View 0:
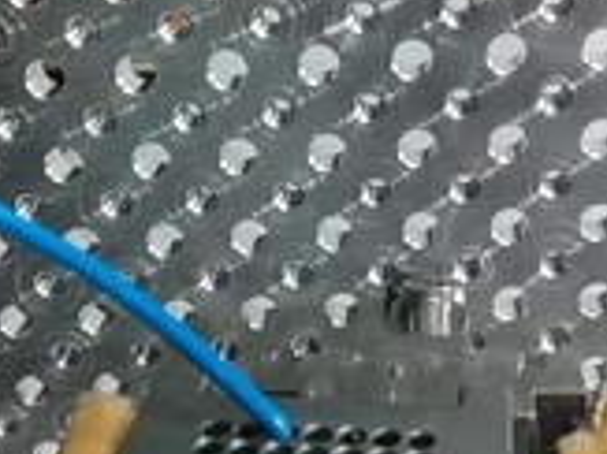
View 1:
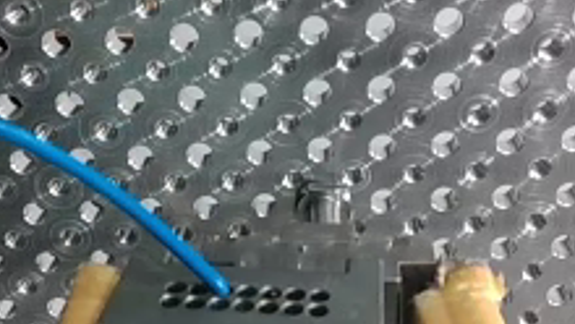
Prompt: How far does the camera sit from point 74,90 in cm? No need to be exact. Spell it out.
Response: Twenty-five centimetres.

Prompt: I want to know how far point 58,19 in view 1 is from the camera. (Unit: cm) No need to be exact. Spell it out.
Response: Twenty-four centimetres.

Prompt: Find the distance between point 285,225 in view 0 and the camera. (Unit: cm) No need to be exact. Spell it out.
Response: Twenty-six centimetres.

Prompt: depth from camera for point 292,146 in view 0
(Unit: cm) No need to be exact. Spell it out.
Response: Twenty-five centimetres.

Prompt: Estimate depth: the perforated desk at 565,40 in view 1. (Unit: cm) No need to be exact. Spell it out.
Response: Twenty-four centimetres.

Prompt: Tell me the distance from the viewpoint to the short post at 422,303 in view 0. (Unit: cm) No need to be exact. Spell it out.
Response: Twenty-five centimetres.

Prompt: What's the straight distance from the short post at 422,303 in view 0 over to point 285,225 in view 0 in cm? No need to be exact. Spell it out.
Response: Four centimetres.

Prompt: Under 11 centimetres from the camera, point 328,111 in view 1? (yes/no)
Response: No.

